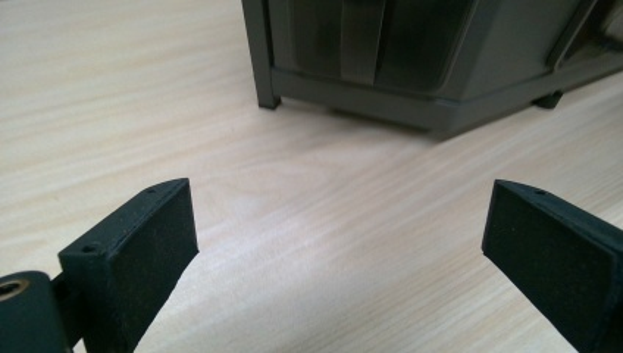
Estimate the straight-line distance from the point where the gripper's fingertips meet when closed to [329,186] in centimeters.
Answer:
7.8

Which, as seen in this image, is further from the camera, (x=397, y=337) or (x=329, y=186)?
(x=329, y=186)

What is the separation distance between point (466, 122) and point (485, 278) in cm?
10.4

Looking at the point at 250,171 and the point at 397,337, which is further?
the point at 250,171

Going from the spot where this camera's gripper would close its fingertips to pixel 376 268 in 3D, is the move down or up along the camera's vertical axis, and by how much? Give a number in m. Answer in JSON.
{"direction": "down", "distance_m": 0.038}

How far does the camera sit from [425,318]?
14.3 cm

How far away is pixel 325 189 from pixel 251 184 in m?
0.044

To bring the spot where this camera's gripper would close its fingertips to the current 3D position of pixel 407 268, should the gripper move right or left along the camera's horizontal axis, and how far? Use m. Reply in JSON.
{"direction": "right", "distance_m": 0.038}

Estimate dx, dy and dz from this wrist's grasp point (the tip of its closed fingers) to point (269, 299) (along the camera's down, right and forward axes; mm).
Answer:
(49, -29, 33)

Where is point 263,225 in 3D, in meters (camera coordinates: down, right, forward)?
(0.026, -0.026, 0.173)

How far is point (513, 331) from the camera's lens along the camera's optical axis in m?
0.143

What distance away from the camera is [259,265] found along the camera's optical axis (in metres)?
0.158

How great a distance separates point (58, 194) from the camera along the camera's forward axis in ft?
0.596

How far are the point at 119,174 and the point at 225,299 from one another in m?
0.107

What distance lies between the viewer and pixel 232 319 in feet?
0.463

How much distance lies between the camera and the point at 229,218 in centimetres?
17.6

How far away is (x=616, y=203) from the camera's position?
192 millimetres

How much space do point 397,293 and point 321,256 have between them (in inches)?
1.58

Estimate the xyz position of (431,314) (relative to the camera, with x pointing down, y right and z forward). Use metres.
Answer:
(0.062, 0.054, 0.144)

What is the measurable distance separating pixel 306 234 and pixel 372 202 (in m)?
0.044

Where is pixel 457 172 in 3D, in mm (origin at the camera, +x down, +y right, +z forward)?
(-3, 93, 202)

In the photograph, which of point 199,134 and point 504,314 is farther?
point 199,134

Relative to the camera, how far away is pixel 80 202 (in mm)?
179

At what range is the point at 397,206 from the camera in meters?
0.183

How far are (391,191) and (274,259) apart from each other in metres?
0.080
